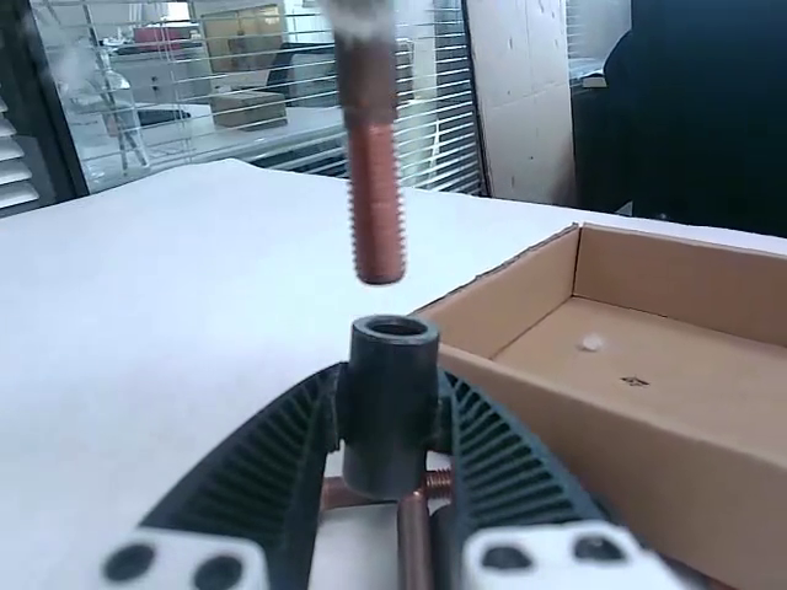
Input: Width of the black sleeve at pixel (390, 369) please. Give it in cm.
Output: 2.0 cm
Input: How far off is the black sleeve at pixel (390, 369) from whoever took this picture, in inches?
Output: 4.6 in
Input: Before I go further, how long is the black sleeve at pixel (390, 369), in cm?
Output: 4.1 cm
